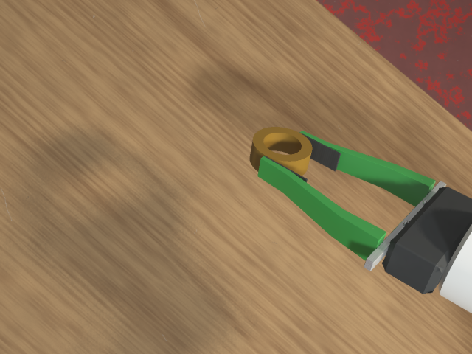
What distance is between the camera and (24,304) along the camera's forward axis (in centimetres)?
63.3

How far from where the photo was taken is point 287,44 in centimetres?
75.3

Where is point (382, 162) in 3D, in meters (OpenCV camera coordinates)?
(0.120, -0.012, 0.512)

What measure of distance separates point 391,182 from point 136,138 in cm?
30.4

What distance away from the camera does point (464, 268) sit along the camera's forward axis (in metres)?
0.42

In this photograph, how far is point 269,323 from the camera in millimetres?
670

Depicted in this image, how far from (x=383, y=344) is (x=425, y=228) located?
0.927ft

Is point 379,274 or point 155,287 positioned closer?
point 155,287

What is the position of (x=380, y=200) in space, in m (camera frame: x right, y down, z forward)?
(0.167, 0.028, 0.725)

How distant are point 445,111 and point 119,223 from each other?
1.361 ft

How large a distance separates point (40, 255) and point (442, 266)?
41.0cm

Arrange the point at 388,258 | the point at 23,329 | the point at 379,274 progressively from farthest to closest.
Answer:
the point at 379,274, the point at 23,329, the point at 388,258

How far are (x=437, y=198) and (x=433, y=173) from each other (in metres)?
0.28

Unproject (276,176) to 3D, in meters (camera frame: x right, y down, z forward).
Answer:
(0.032, 0.000, 0.493)

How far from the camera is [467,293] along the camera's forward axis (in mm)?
423

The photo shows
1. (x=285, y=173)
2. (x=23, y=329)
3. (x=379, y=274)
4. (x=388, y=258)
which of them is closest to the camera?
(x=388, y=258)

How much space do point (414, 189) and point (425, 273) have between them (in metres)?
0.10

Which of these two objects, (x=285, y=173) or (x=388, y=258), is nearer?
(x=388, y=258)

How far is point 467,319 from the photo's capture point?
0.71 m

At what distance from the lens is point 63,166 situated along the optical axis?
2.209ft

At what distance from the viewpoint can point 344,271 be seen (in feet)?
2.29

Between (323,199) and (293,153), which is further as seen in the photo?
(293,153)

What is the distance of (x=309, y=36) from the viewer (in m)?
0.76
